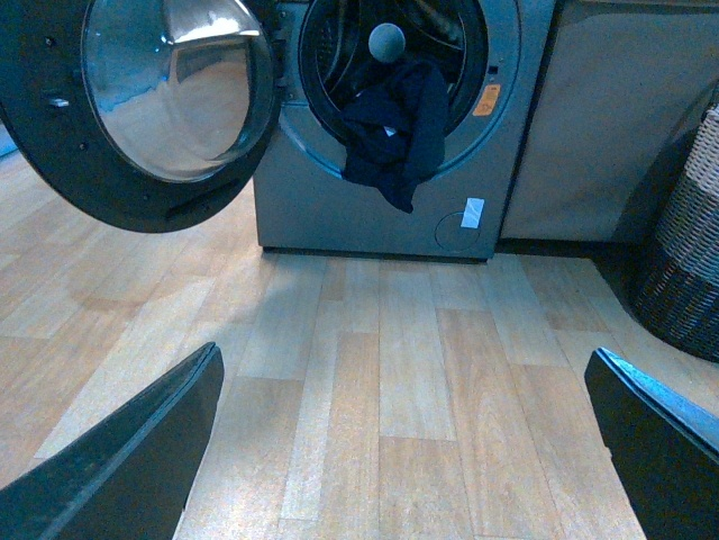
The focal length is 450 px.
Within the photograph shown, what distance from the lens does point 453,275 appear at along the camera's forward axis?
115.5cm

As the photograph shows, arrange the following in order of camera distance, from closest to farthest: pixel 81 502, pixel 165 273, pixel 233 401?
1. pixel 81 502
2. pixel 233 401
3. pixel 165 273

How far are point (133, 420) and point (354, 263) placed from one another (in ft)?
3.587

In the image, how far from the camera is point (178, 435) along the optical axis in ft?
0.270

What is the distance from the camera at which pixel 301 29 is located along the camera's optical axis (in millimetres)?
861

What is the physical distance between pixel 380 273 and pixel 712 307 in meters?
0.715

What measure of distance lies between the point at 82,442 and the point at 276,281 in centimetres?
102.6

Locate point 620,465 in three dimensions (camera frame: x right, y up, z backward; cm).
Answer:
(5.3, -3.8, -9.1)

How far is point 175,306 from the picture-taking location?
98.8cm

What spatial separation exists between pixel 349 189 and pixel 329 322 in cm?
31.7

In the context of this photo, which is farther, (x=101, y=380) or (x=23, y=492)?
(x=101, y=380)

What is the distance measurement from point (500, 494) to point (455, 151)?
2.244 feet

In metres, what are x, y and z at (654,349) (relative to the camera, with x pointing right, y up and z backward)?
(0.651, -0.160, -0.978)

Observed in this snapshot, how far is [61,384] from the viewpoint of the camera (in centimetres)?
79.6

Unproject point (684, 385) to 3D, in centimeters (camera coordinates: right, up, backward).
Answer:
(66.2, -22.1, -90.2)

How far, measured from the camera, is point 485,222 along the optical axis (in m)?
1.100

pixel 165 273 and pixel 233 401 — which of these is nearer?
pixel 233 401

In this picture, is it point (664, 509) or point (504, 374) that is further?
point (504, 374)

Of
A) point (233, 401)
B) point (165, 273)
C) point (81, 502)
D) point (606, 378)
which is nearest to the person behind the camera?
point (81, 502)

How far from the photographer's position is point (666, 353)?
969 millimetres

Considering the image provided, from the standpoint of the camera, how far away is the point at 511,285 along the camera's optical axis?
3.714 ft

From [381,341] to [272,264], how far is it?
372 mm

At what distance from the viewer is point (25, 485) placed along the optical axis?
61mm
